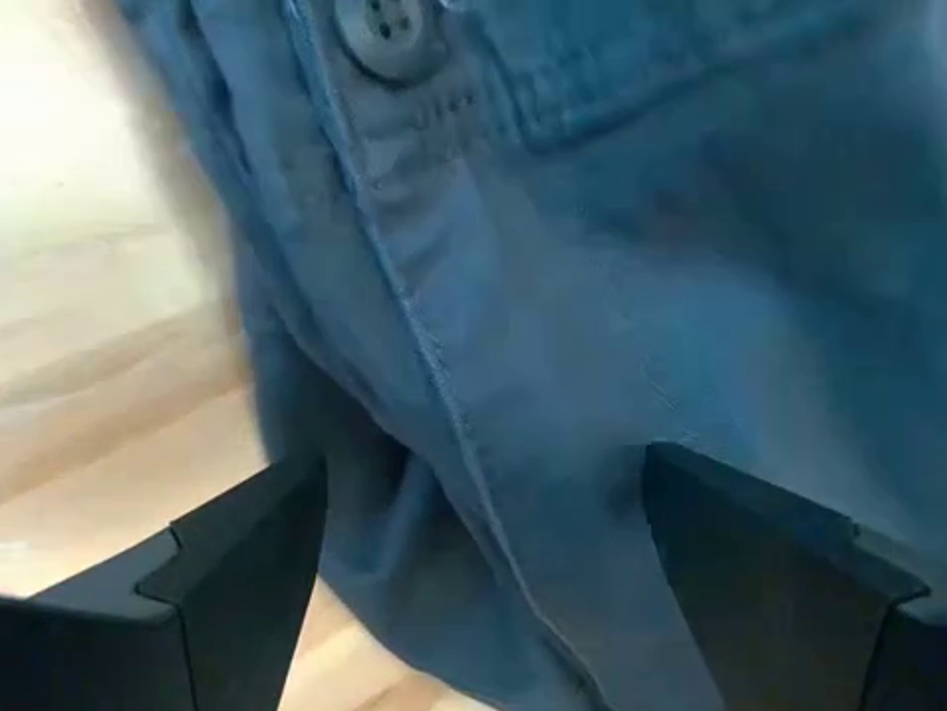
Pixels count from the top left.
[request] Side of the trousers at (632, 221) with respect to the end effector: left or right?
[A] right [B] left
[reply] A
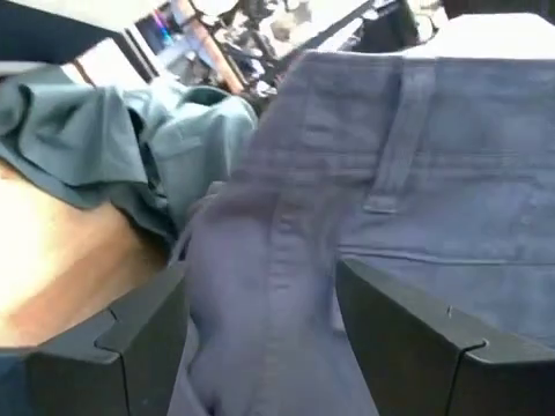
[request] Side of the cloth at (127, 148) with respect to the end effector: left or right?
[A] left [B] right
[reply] A
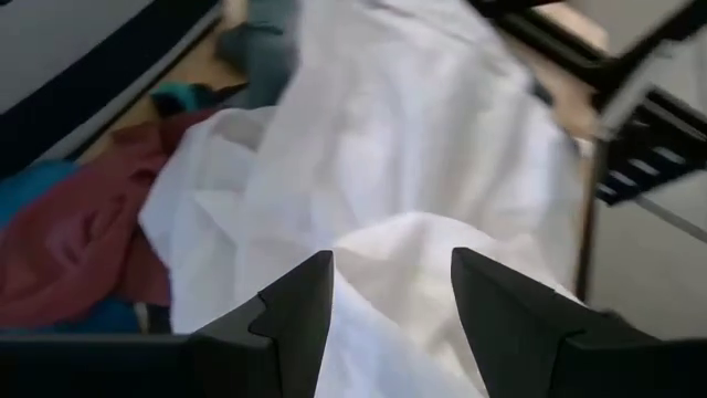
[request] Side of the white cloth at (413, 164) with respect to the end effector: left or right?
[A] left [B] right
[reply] B
